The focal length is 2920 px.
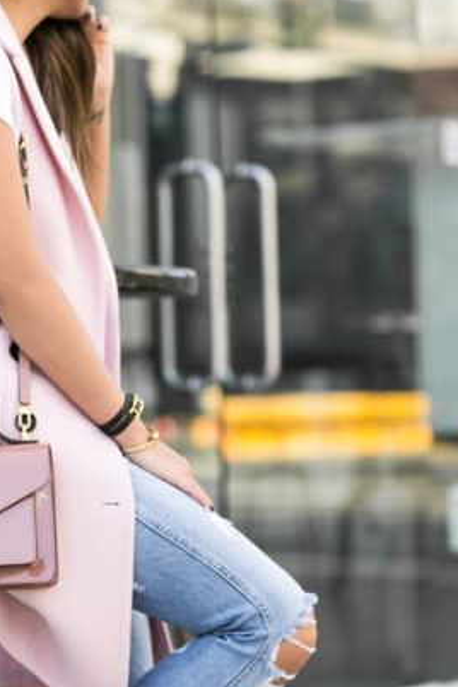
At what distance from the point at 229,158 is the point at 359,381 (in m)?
0.82

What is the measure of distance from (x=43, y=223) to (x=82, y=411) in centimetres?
26

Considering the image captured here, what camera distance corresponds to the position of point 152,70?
23.0 ft

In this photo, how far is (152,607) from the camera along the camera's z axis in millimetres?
3799

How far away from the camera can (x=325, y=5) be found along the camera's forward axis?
772 cm

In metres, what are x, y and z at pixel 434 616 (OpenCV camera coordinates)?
(0.56, 0.75, 8.02)

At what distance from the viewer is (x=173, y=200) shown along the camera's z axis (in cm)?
700

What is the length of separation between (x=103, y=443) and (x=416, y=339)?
14.3 ft

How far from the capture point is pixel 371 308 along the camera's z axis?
787 centimetres

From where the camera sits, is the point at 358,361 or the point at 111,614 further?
the point at 358,361

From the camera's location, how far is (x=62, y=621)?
143 inches

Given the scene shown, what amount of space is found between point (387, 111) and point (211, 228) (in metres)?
1.16

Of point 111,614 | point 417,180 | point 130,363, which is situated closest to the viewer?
point 111,614

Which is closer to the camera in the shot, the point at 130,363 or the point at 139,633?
the point at 139,633

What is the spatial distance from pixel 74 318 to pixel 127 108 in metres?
3.33

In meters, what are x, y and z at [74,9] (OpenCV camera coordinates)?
(-0.21, -0.46, 3.99)

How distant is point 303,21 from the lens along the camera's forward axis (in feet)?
25.0

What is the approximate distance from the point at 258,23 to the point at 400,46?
2.31 feet

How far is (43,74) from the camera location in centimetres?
410

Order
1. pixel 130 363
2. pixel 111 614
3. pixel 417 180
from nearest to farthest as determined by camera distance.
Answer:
pixel 111 614 → pixel 130 363 → pixel 417 180

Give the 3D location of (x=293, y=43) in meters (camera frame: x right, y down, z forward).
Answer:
(0.17, -0.78, 7.57)

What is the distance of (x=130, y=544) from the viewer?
3.64m
